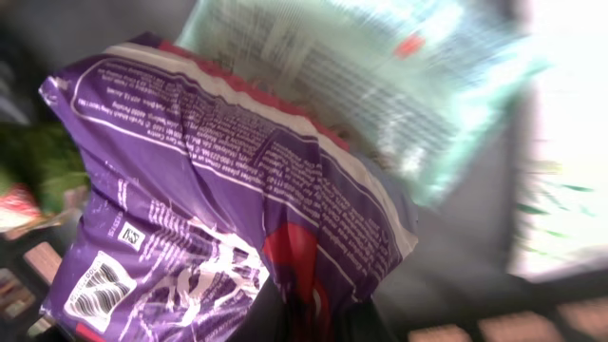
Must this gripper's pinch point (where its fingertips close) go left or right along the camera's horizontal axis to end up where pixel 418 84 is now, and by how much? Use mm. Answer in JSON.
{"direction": "right", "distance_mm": 42}

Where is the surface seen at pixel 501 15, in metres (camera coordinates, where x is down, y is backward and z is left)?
(-0.052, -0.102, -0.066)

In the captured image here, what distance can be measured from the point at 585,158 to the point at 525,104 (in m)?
0.028

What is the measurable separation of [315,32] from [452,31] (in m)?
0.048

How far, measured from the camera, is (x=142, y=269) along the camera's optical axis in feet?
0.363

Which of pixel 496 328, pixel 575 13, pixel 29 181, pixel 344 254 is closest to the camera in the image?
pixel 344 254

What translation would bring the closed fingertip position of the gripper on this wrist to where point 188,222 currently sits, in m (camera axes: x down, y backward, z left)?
(-0.017, -0.007, 0.037)

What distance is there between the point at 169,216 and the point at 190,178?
19 millimetres

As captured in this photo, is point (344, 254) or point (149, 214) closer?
point (344, 254)

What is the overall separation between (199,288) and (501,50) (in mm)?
133

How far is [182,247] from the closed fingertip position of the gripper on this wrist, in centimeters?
4.3

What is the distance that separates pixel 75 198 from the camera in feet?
0.489

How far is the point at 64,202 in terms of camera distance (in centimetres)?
14.4

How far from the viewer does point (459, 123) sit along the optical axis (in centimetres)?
11.4

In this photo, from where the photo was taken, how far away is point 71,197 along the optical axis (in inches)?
5.78

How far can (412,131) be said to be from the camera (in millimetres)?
118

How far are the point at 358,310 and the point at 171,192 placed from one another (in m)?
0.065

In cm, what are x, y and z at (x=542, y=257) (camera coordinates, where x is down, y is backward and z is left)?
(3.8, -13.4, -10.4)

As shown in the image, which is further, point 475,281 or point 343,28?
point 475,281

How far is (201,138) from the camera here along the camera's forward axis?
0.292 feet

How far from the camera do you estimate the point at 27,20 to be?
14.1 centimetres

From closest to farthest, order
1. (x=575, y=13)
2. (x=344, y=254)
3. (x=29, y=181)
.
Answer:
1. (x=344, y=254)
2. (x=575, y=13)
3. (x=29, y=181)

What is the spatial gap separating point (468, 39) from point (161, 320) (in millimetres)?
149

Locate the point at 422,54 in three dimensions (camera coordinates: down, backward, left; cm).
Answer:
(-4.2, -10.9, -4.1)

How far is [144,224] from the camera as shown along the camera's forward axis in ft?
0.345

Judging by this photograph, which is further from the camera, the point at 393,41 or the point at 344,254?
the point at 393,41

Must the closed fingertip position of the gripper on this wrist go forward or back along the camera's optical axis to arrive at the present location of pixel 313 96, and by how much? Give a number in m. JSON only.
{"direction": "forward", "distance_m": 0.030}
